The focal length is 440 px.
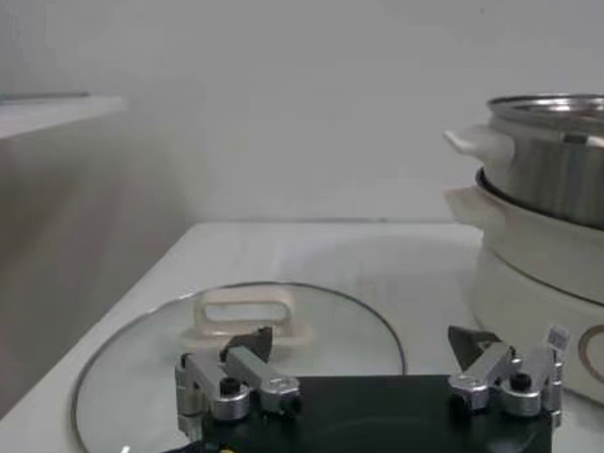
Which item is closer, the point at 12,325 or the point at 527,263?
the point at 527,263

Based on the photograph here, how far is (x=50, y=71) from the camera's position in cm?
75.0

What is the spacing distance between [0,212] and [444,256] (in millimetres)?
802

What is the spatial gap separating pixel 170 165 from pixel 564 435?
68.2cm

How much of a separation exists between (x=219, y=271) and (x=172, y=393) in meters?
0.244

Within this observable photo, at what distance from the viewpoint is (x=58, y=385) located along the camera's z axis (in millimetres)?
394

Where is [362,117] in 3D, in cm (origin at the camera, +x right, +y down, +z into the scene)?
(9.7, -17.3, 70.2)

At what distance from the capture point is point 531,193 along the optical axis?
328mm

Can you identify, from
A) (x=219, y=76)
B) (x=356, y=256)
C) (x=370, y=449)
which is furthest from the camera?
(x=219, y=76)

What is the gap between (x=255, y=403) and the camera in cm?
15.9

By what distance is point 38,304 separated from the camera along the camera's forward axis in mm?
920

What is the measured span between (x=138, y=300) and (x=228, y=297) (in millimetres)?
200

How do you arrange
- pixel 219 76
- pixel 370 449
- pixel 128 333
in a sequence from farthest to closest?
1. pixel 219 76
2. pixel 128 333
3. pixel 370 449

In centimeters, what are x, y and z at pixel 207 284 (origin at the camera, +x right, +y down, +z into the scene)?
(-12.0, 7.4, 57.1)

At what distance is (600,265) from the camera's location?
0.292m

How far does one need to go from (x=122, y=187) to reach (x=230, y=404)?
727mm

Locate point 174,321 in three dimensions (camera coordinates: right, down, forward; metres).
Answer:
(-0.137, 0.103, 0.484)

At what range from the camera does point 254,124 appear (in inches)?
28.80

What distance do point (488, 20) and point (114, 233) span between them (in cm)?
72.7

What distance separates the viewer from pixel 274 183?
29.99 inches

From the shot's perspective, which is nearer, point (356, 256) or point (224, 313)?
point (224, 313)

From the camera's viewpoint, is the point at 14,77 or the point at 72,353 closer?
the point at 72,353

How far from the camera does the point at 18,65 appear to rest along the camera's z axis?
754 mm
